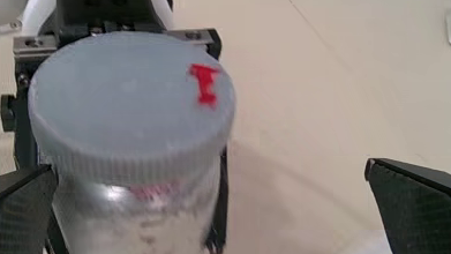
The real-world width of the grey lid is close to 47 millimetres.
